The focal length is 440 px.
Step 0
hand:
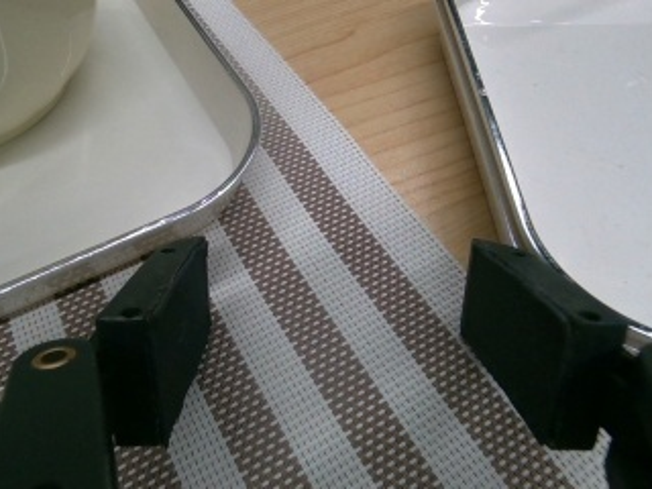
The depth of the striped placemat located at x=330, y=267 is 11 centimeters.
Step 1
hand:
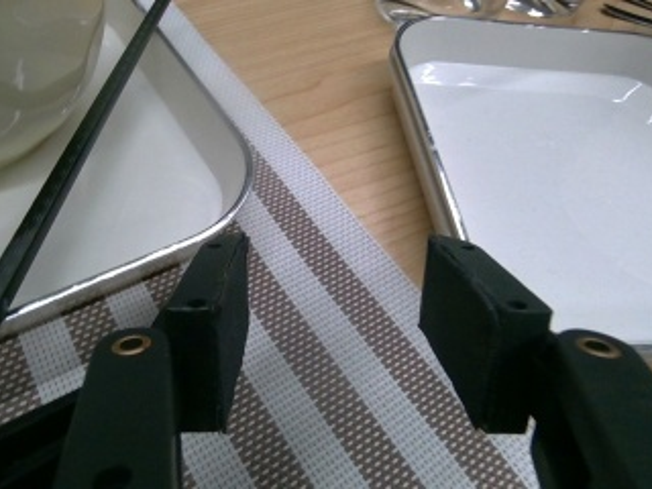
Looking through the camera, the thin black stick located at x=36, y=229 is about 10 centimeters away.
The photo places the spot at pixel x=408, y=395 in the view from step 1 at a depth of 12 centimeters.
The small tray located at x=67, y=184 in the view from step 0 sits 12 centimeters from the camera.
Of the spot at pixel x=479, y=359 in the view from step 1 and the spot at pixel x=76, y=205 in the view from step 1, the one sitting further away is the spot at pixel x=76, y=205 in the view from step 1.
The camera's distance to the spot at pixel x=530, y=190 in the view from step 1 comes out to 17 centimeters.
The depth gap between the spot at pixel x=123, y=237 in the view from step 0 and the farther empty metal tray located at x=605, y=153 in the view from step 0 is 4 centimeters.
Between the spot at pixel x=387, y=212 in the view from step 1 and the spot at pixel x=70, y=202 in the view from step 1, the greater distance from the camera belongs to the spot at pixel x=387, y=212 in the view from step 1.
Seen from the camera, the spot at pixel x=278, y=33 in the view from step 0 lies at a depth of 16 centimeters.
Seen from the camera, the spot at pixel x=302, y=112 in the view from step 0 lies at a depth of 14 centimeters.
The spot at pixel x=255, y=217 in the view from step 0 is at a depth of 12 centimeters.
